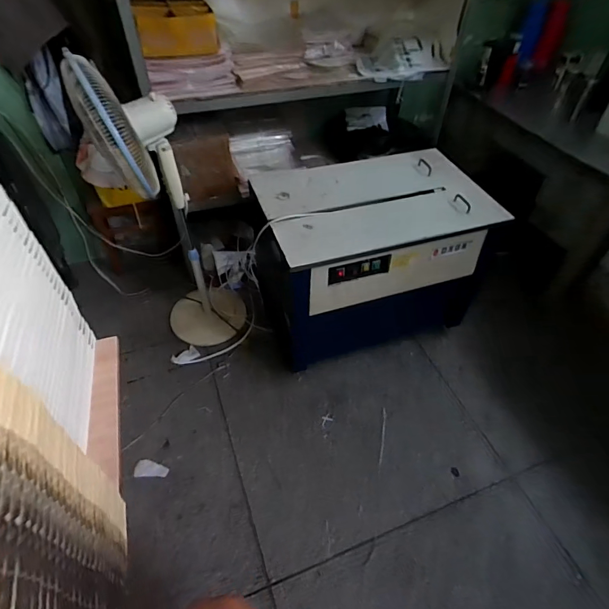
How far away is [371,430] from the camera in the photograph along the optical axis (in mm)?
1643

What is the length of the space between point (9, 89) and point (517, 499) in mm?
2428

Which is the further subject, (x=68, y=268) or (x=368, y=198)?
(x=68, y=268)

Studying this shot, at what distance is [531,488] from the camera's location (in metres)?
1.449

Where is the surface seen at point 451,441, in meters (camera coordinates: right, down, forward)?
(0.591, 0.550, 1.591)

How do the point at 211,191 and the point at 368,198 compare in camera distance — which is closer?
the point at 368,198

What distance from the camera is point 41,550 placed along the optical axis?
0.395 meters

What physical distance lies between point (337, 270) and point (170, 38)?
38.88 inches

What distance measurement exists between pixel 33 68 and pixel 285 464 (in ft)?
5.862

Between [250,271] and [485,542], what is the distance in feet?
4.976

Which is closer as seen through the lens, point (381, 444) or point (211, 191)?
point (381, 444)

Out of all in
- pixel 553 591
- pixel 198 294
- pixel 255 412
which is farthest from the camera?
pixel 198 294

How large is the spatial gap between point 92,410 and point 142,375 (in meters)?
0.977

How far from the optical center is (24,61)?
4.861 ft

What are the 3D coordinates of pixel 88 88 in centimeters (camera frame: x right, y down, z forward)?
(-55.7, -55.7, 102.4)

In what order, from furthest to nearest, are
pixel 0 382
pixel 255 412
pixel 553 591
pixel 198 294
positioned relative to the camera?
pixel 198 294
pixel 255 412
pixel 553 591
pixel 0 382

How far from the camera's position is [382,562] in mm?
1321

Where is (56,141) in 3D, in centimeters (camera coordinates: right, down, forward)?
(-107.2, -70.3, 171.4)

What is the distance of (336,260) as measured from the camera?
132.4 cm

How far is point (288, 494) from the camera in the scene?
1.449m

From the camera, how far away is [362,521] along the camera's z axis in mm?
1395

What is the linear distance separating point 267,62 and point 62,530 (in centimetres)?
165.8

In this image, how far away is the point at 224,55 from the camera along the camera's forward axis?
1474 millimetres
